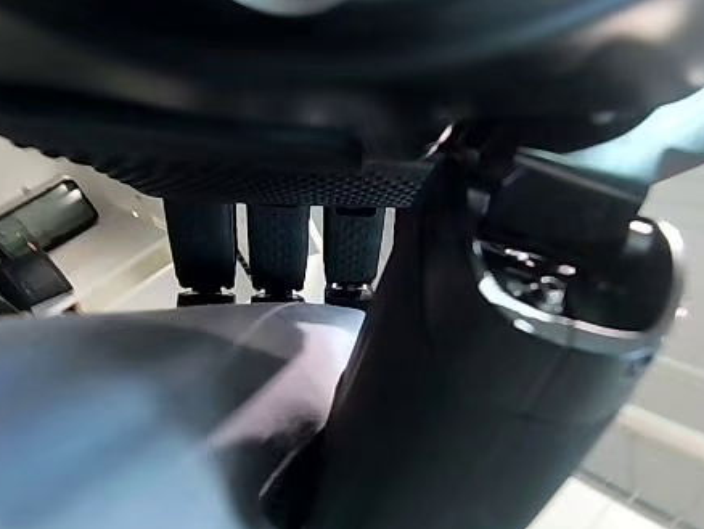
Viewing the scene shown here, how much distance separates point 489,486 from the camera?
0.252 ft

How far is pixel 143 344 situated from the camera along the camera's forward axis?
111mm

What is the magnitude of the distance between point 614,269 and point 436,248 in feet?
0.09

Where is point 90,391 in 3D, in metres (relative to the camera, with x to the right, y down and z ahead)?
(-0.057, 0.028, 0.102)

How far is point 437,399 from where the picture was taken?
0.239 ft

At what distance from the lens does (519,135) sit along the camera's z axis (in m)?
0.07

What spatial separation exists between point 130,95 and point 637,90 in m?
0.06

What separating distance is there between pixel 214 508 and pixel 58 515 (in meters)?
0.03

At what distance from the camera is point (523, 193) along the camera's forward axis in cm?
7.6

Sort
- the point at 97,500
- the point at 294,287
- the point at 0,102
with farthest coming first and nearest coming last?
the point at 294,287 → the point at 97,500 → the point at 0,102

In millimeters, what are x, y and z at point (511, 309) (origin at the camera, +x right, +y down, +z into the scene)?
(23, 7, 70)

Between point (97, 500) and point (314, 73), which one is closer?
point (314, 73)

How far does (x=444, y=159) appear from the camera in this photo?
0.255 ft

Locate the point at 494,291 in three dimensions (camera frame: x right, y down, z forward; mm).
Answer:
(21, 4, 72)

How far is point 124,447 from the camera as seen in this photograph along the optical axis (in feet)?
0.32

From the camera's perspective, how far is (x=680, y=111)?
0.239ft

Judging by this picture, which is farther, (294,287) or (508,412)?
(294,287)

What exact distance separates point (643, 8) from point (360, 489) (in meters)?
0.08

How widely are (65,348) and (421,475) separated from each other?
0.276 ft

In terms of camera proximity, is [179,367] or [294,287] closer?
[179,367]

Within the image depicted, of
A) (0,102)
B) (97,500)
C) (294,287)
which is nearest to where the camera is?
(0,102)

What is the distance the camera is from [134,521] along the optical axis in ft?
0.30

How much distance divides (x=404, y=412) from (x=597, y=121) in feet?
0.17
